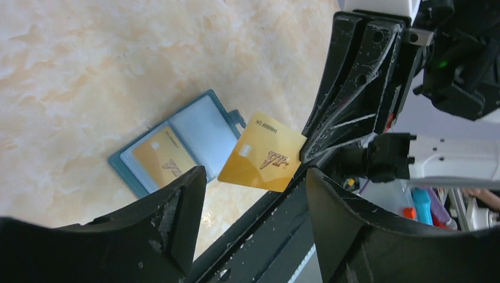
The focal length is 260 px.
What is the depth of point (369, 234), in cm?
6.5
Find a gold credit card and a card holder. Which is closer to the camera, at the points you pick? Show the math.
Gold credit card: at (261, 166), depth ≈ 19.1 cm
Card holder: at (202, 125), depth ≈ 33.5 cm
Depths: 19.1 < 33.5
Closer: gold credit card
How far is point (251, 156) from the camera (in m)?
0.181
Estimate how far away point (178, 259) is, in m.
0.099
